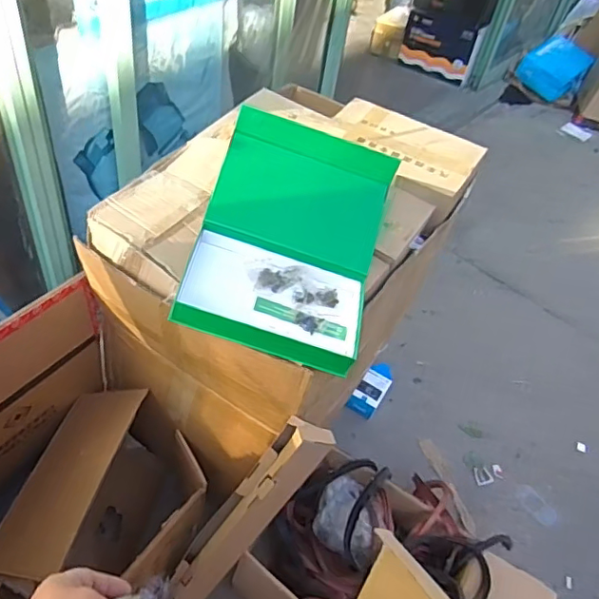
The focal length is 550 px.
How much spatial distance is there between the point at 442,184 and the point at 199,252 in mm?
545

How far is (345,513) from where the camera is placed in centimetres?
118.3

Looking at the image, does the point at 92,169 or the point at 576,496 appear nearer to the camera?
the point at 92,169

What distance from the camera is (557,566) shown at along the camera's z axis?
145.4 centimetres

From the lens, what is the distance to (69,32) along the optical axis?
1158mm

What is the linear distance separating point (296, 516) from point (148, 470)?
38.7 centimetres

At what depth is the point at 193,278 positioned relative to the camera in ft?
2.806

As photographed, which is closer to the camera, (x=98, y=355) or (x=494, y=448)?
(x=98, y=355)

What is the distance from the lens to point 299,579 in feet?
3.685

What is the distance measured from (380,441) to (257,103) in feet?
3.174

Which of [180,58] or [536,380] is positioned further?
[536,380]

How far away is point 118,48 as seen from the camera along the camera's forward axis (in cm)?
121.7

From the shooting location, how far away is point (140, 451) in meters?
1.321

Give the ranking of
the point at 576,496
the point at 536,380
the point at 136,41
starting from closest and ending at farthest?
the point at 136,41 → the point at 576,496 → the point at 536,380

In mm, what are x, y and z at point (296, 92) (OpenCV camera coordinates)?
(-15, -519, 1423)

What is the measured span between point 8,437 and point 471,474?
3.985 feet

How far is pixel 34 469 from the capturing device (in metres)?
1.107

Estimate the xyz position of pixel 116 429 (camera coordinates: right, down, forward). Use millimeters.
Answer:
(-380, 270, 1087)

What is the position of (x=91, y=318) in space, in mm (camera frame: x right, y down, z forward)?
(-441, 42, 1117)

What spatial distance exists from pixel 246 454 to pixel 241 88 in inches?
44.43

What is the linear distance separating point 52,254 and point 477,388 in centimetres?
132.4

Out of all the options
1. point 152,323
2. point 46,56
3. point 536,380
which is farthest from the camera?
point 536,380

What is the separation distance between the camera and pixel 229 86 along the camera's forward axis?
1668mm
